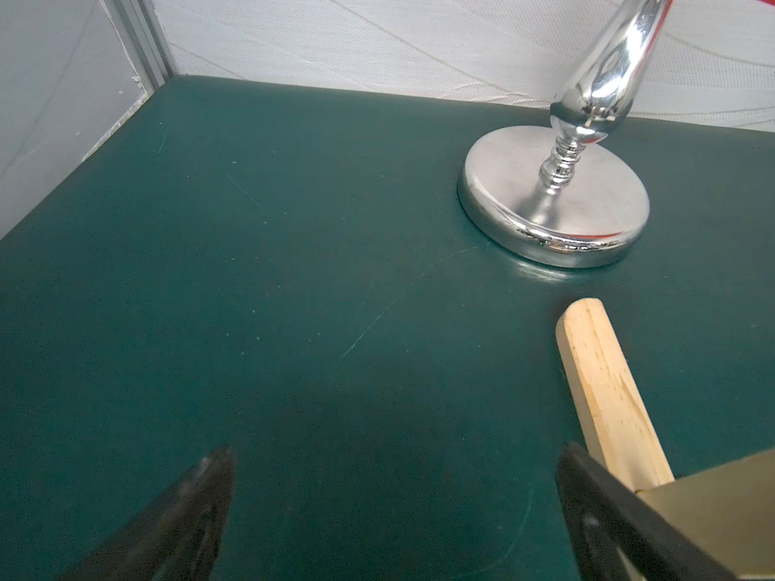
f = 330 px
In the photo, does the chrome stand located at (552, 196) appear to the left of the hand?
no
Would moving the gripper 0.097 meters in its pointing direction leave it still before the chrome stand?
yes
